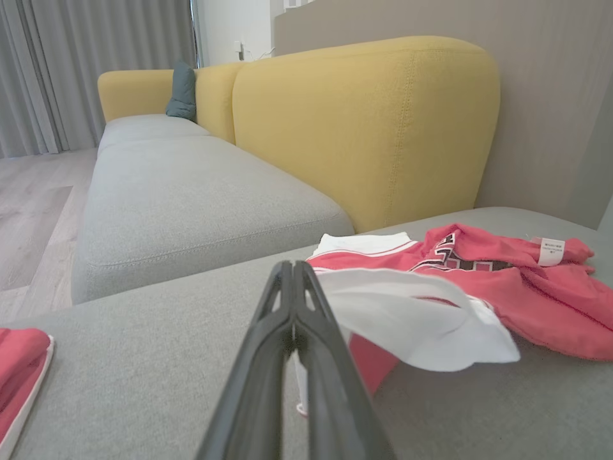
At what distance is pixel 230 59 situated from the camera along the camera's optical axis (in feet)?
7.672

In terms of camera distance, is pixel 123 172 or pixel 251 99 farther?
pixel 251 99

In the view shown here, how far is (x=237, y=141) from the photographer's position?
59.52 inches

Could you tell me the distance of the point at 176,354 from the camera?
26.2 centimetres

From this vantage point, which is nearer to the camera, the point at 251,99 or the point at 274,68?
the point at 274,68

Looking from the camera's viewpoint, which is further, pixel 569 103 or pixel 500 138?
pixel 500 138

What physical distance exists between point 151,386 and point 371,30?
3.870 ft

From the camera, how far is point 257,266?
0.419 metres

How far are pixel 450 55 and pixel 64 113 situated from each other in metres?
3.483

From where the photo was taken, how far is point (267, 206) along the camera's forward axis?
0.652 m

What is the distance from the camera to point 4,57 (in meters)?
2.458

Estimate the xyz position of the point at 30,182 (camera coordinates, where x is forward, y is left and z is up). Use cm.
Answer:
(199.0, 187.4, 32.8)

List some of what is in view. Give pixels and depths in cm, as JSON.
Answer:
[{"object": "yellow backrest", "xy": [367, 121], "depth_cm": 66.7}]

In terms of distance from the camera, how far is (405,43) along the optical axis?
62.4 centimetres

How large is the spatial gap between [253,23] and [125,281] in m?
1.883

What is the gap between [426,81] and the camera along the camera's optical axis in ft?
1.947

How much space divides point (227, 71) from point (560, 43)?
54.27 inches

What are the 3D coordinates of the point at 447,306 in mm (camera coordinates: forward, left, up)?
(146, -65, -36)
